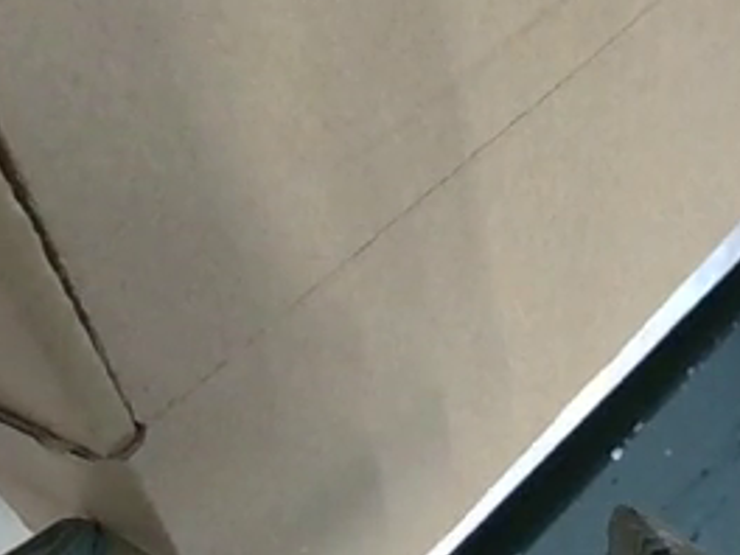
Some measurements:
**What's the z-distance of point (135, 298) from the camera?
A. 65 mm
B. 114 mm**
B

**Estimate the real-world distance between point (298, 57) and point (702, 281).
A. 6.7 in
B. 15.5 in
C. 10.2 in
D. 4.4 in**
C

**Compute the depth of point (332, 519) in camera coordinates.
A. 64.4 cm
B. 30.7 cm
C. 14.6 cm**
C

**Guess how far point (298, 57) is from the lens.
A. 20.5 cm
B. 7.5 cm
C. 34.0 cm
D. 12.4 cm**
D

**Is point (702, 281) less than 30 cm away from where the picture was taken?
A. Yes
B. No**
B

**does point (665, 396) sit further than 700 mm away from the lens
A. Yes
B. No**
B

